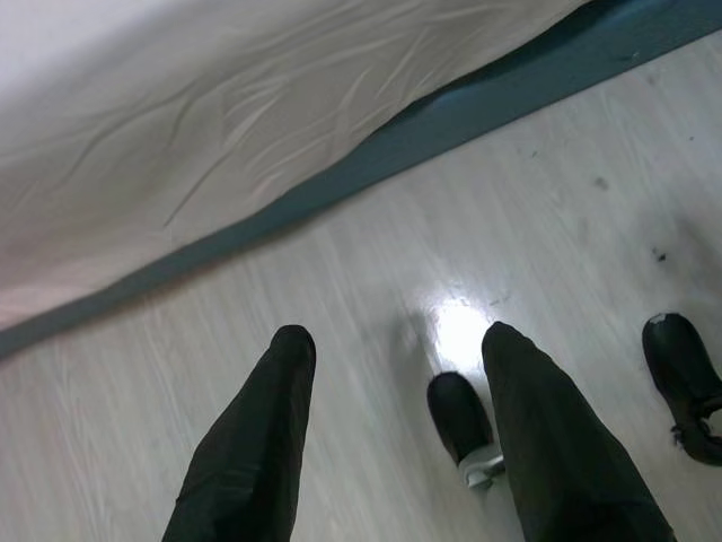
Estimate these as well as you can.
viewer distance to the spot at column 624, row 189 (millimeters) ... 622
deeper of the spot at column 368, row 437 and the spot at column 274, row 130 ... spot at column 368, row 437
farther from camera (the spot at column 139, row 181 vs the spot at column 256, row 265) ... spot at column 256, row 265
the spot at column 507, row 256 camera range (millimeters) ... 635
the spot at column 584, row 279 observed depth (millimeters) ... 615
